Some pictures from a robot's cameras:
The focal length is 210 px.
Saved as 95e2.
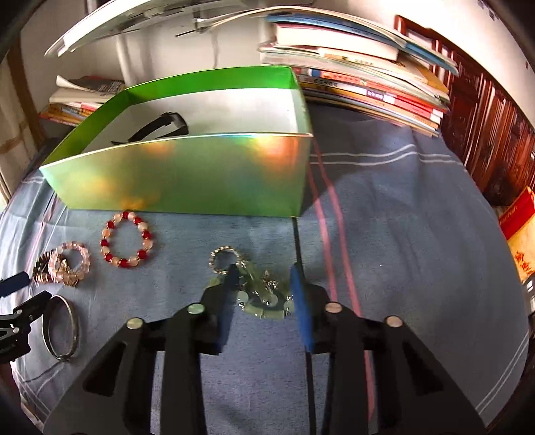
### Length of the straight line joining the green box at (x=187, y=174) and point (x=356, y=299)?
14 cm.

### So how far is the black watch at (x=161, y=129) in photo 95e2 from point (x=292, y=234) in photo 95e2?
25 cm.

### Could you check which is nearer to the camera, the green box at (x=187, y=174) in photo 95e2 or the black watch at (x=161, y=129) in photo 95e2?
The green box.

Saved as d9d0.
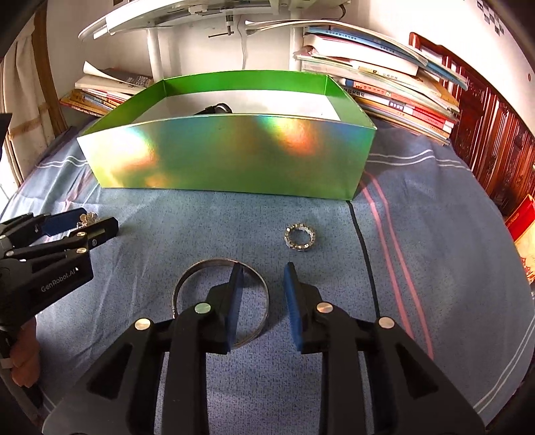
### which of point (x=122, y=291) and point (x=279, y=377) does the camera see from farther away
Point (x=122, y=291).

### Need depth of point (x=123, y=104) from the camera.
19 cm.

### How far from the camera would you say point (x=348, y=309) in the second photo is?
11 cm.

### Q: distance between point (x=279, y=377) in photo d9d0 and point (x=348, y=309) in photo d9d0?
6 cm.

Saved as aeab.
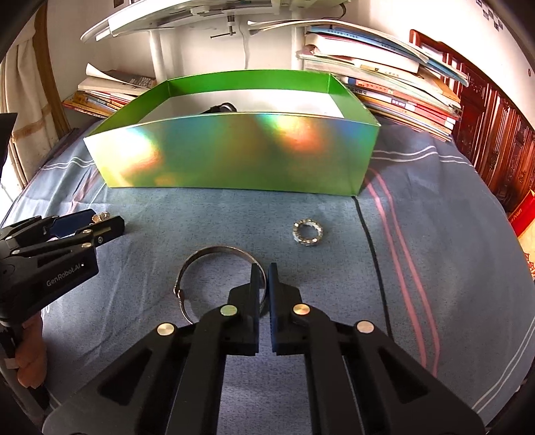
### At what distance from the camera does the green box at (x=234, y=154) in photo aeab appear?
15 cm.

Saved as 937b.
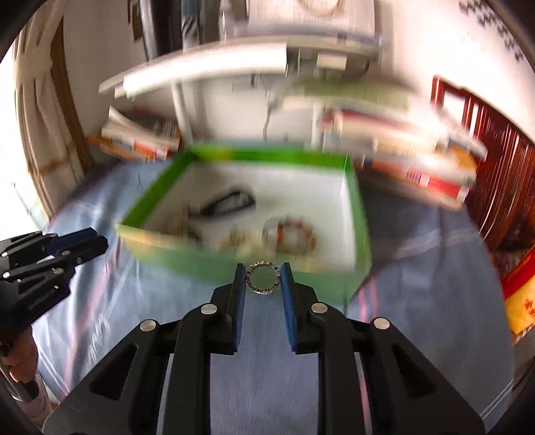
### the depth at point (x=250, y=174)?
35 cm.

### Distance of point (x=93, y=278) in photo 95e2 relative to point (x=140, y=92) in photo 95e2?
28 cm.

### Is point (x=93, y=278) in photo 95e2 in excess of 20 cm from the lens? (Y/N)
N.

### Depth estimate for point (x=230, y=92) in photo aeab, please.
28 cm.

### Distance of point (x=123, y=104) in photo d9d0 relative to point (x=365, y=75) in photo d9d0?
35 cm.

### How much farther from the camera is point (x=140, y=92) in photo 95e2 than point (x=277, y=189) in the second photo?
7 cm.

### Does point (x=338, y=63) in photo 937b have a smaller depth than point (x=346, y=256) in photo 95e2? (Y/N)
N.

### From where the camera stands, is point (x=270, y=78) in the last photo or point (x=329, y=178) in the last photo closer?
Point (x=329, y=178) in the last photo.

